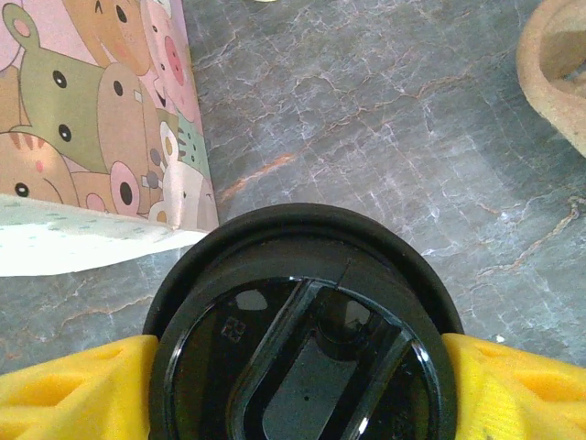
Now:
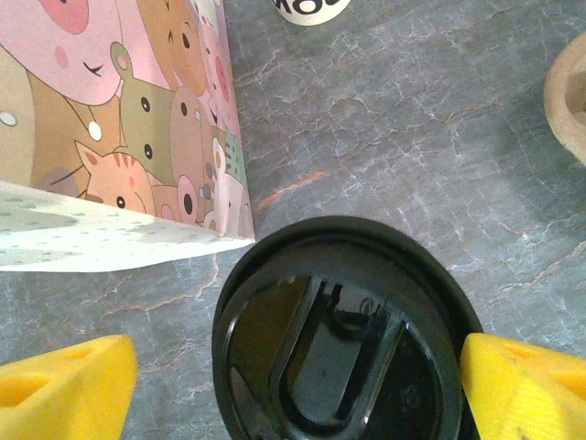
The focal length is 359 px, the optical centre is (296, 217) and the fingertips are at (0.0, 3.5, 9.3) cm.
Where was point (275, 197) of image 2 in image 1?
[239, 186]
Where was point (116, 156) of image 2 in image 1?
[14, 136]
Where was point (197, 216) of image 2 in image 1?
[139, 207]
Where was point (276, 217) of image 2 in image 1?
[241, 208]
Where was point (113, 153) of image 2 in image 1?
[10, 133]
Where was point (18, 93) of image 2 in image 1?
out of view
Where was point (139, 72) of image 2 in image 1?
[50, 42]
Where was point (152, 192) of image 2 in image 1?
[72, 179]
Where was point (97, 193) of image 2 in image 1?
out of view
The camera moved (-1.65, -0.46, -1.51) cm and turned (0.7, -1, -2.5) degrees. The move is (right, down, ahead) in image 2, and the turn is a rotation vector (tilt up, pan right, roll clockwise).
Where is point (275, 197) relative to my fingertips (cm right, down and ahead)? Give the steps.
Same point in image 1: (239, 186)
Lens distortion: small
Corrected for the turn = (239, 186) rotated by (-0.7, 1, 2.5) degrees = (247, 188)
Shift in x = 247 - 275 = -28 px
Pixels from centre = 247 - 296 = -49 px
Depth = (focal length × move right - pixels from centre × move ahead) / shift = (359 × (-1.65) - (-49) × (-1.51)) / (-28) = (-592.35 - 73.99) / (-28) = -666.34 / (-28) = 23.8 cm
Right of the camera = (x - centre x) × depth / focal length = (275 - 296) × 23.8 / 359 = -1.4 cm
Down from the camera = (y - centre y) × depth / focal length = (197 - 217) × 23.8 / 359 = -1.3 cm
Offset = (right, down, depth) - fingertips = (-1.4, -1.3, 23.8) - (0.0, 3.5, 9.3) = (-1.4, -4.8, 14.5) cm
Is that point where the fingertips would close? no
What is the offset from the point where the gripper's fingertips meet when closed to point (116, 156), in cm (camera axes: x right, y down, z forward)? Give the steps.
Same point in image 1: (14, 136)
Lens distortion: small
Corrected for the turn = (14, 136) rotated by (-0.7, 1, 2.5) degrees = (28, 130)
Shift in x = 28 - 116 = -88 px
Pixels from centre = 28 - 296 = -268 px
Depth = (focal length × move right - pixels from centre × move ahead) / shift = (359 × (-1.65) - (-268) × (-1.51)) / (-88) = (-592.35 - 404.68) / (-88) = -997.03 / (-88) = 11.3 cm
Right of the camera = (x - centre x) × depth / focal length = (116 - 296) × 11.3 / 359 = -5.7 cm
Down from the camera = (y - centre y) × depth / focal length = (156 - 217) × 11.3 / 359 = -1.9 cm
Offset = (right, down, depth) - fingertips = (-5.7, -1.9, 11.3) - (0.0, 3.5, 9.3) = (-5.7, -5.4, 2.0) cm
Is that point where the fingertips would close? no
